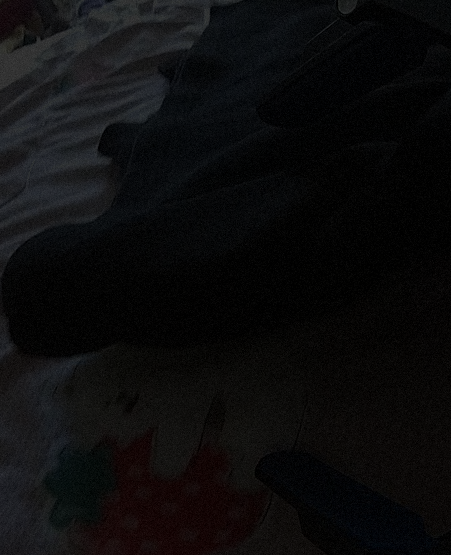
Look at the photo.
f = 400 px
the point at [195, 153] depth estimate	0.178 meters
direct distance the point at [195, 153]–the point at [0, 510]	0.168 meters
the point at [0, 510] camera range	0.107 meters
